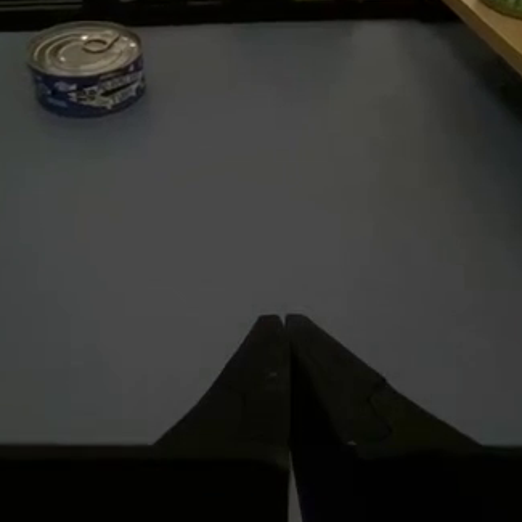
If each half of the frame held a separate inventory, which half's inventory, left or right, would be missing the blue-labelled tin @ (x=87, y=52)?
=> right
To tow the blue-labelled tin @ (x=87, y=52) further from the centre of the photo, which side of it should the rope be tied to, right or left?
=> left
